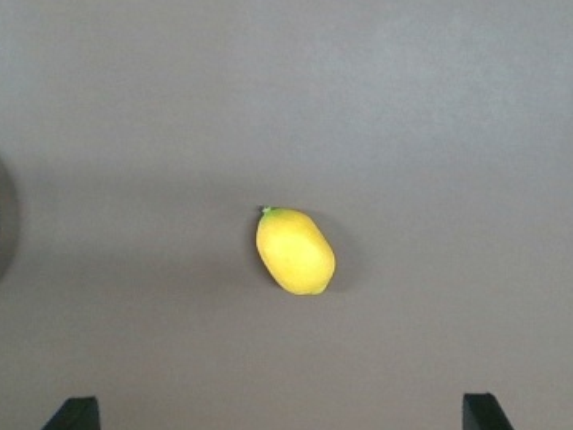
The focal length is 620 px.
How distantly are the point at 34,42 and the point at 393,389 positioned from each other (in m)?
0.485

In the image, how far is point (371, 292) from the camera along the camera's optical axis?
60.8 cm

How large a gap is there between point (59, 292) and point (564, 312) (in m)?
0.499

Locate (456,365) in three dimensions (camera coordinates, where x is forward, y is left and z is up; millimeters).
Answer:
(614, -170, -150)

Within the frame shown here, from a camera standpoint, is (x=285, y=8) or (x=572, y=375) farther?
(x=572, y=375)

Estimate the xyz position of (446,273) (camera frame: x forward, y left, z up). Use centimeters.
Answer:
(60.1, -15.7, -5.7)

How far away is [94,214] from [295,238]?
204mm

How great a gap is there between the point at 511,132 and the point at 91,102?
40.4cm

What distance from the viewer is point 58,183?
1.991ft

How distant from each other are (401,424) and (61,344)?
13.75 inches

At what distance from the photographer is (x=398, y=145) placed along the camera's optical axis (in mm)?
585

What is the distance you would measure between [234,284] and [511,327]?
0.910 ft

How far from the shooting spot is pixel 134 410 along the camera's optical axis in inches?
25.11

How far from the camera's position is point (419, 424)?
2.052ft

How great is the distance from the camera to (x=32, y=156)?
60.4 centimetres

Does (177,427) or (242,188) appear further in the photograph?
(177,427)

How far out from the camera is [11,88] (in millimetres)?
595

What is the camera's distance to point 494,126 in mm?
577

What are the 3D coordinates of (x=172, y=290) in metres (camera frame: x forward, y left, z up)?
(0.618, 0.111, -0.074)

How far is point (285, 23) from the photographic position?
22.55 inches
